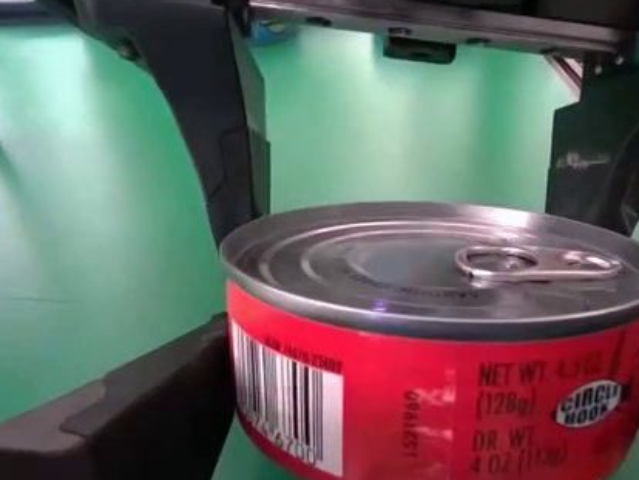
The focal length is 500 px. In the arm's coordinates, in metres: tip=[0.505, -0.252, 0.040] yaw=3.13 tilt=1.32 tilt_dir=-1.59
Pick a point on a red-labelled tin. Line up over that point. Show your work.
Red-labelled tin: at (442, 321)
Going straight down, the gripper lands at: (433, 336)
Error right in the picture ≈ -0.004 m
Error up in the picture ≈ -0.032 m (measured in the arm's xy plane; from this camera angle, the point appears above the landing spot)
Picture right, in the arm's axes = (cos(yaw), sin(yaw)) = (cos(3.13), sin(3.13)) = (-1.000, 0.012)
Picture up, in the arm's axes = (-sin(yaw), cos(yaw)) = (-0.012, -1.000)
Move = error right × picture right + error up × picture up = -0.004 × (-1.000, 0.012) + (-0.032) × (-0.012, -1.000) = (0.004, 0.032) m
Target = tip + move = (0.505, -0.252) + (0.004, 0.032) = (0.509, -0.220) m
Length of the move = √(0.004² + 0.032²) = 0.032 m
Already lined up (within 0.02 m)? 0.032 ≥ 0.02, so no
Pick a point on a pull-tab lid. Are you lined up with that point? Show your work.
Pull-tab lid: at (456, 272)
Going straight down, the gripper lands at: (433, 336)
Error right in the picture ≈ 0.002 m
Error up in the picture ≈ -0.008 m (measured in the arm's xy plane; from this camera angle, the point appears above the landing spot)
Picture right, in the arm's axes = (cos(yaw), sin(yaw)) = (cos(3.13), sin(3.13)) = (-1.000, 0.012)
Picture up, in the arm's axes = (-sin(yaw), cos(yaw)) = (-0.012, -1.000)
Move = error right × picture right + error up × picture up = 0.002 × (-1.000, 0.012) + (-0.008) × (-0.012, -1.000) = (-0.002, 0.008) m
Target = tip + move = (0.505, -0.252) + (-0.002, 0.008) = (0.503, -0.244) m
Length of the move = √((-0.002)² + 0.008²) = 0.008 m
Lined up (within 0.02 m)? 0.008 < 0.02, so yes
